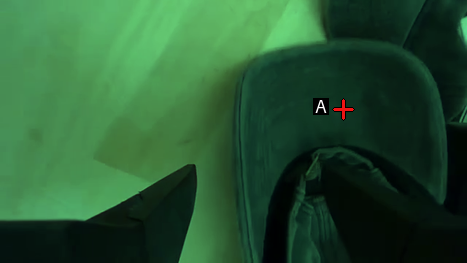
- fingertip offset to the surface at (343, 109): Right by 66mm, up by 13mm and forward by 65mm.
